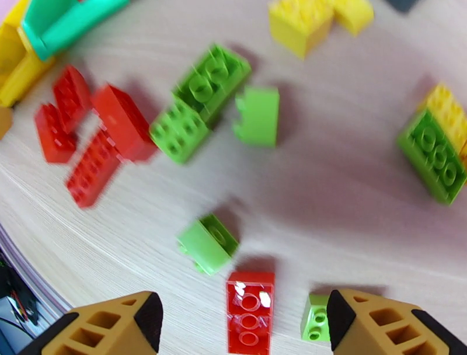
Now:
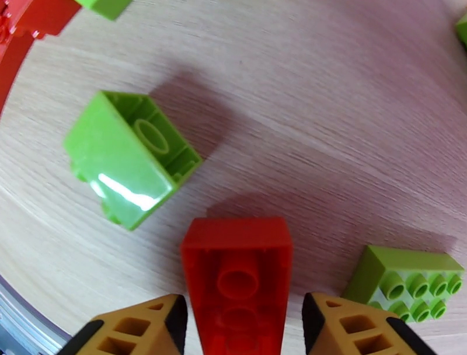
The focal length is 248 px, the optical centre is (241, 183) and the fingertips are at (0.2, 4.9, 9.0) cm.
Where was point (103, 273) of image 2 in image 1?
[177, 303]
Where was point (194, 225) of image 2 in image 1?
[234, 275]
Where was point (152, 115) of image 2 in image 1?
[216, 224]
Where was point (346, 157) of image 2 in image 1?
[312, 241]
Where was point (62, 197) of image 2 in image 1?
[157, 260]
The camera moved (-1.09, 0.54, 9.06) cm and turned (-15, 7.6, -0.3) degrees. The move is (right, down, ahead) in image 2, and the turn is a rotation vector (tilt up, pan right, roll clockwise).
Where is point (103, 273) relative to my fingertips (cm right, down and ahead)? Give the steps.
Same point in image 1: (177, 303)
Lens distortion: too large to triangulate
Depth by eye ≈ 9.9 cm
Right of the camera ≈ -6.8 cm
Down from the camera ≈ 4.4 cm
From the fingertips = (right, down, depth) - fingertips = (-6.8, 4.4, 9.9) - (0.2, 4.9, 9.0) = (-7.0, -0.5, 0.9) cm
Between the fingers? no
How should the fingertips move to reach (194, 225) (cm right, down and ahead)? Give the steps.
Same point in image 1: (234, 275)
Lens distortion: too large to triangulate
Depth by eye ≈ 8.0 cm
Right of the camera = (x - centre x) · depth / focal length = (194 - 241) · 8.0 / 248 = -1.5 cm
Down from the camera = (y - centre y) · depth / focal length = (225 - 183) · 8.0 / 248 = 1.4 cm
From the fingertips = (right, down, depth) - fingertips = (-1.5, 1.4, 8.0) - (0.2, 4.9, 9.0) = (-1.7, -3.5, -1.0) cm
Between the fingers? no
